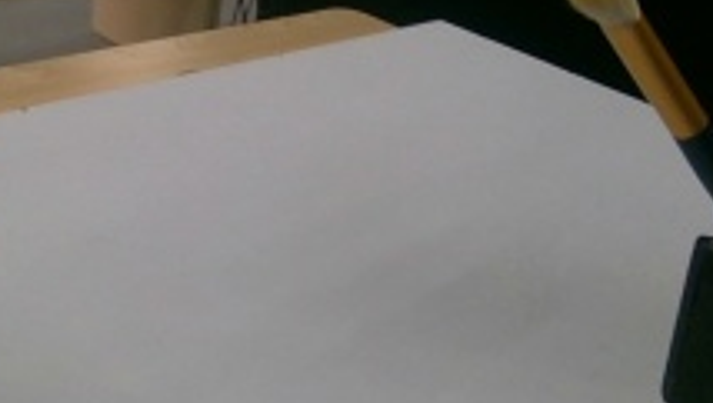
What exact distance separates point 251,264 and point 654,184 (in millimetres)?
258

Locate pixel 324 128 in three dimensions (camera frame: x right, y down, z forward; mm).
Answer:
(-20, -43, 431)

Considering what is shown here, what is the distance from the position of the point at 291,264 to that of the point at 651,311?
160mm

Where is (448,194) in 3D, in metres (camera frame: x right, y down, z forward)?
(0.045, -0.003, 0.391)

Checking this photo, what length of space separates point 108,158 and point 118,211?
0.049 m

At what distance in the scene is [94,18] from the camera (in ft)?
7.658

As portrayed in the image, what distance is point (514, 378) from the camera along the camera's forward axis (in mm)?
281

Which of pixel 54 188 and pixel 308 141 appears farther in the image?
pixel 308 141

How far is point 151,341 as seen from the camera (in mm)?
252

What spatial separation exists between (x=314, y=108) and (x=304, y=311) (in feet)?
0.630

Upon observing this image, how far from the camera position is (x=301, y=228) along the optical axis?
1.101 ft

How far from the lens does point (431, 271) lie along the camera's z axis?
32.9cm

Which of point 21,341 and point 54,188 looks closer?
point 21,341

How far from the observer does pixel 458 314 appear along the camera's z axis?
12.07 inches

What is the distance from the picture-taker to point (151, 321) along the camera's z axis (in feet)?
0.851

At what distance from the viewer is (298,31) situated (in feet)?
2.044

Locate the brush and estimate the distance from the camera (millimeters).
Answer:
(648, 58), 156 millimeters

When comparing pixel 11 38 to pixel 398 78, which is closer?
pixel 398 78
